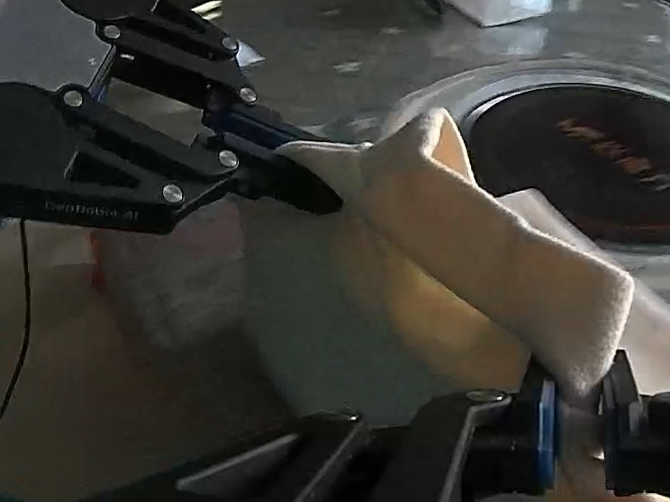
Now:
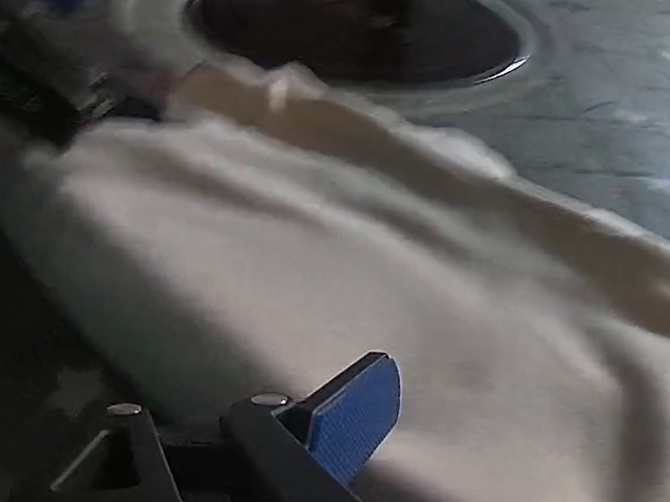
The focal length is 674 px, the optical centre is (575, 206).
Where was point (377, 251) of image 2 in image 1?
hidden
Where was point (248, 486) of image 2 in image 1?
on the gripper
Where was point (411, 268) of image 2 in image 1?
hidden
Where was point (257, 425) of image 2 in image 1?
on the gripper
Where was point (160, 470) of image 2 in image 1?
on the gripper
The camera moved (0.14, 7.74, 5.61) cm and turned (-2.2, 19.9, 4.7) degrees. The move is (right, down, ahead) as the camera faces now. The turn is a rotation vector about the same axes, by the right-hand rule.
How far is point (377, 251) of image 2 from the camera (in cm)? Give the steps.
Same point in image 1: hidden, so can't triangulate
Depth by eye: about 20.7 cm
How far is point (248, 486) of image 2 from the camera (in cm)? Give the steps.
Same point in image 1: it moves with the camera, so can't triangulate
Depth by eye: about 7.3 cm
